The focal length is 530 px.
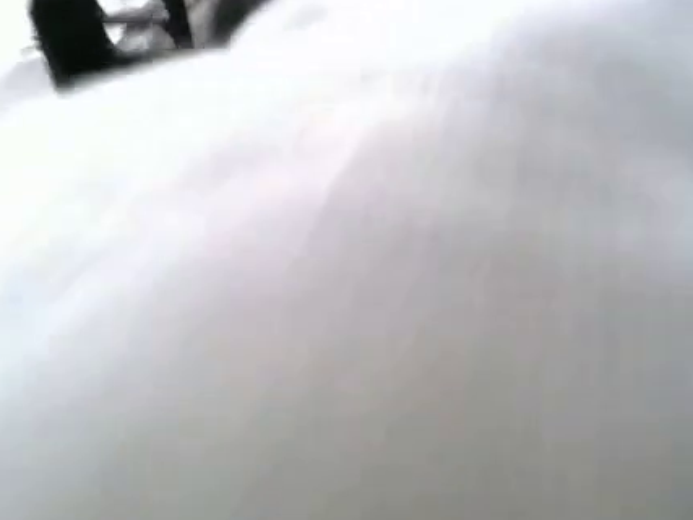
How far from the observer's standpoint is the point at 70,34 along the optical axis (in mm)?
134

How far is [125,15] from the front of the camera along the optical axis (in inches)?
5.51

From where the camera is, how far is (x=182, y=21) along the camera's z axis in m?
0.139

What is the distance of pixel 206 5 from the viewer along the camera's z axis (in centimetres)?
13.6

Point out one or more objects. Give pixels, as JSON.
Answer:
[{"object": "cloth", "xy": [309, 296]}]

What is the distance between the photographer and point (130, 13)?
0.458 feet

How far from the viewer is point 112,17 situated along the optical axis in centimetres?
14.0

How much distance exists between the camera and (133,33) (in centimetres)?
14.2
